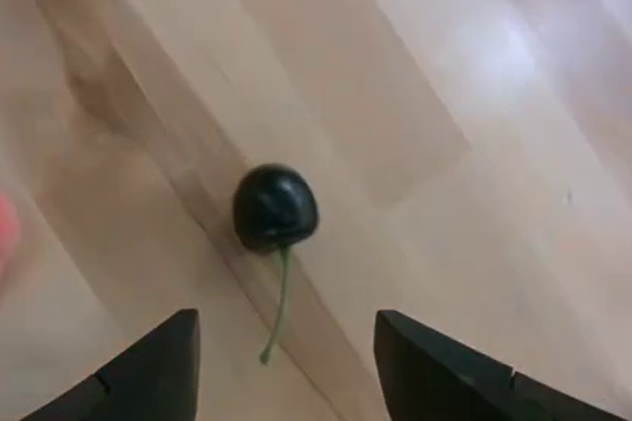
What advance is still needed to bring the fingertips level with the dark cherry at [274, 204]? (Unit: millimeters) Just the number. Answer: 41
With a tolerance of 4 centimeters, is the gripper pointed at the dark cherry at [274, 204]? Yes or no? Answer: yes
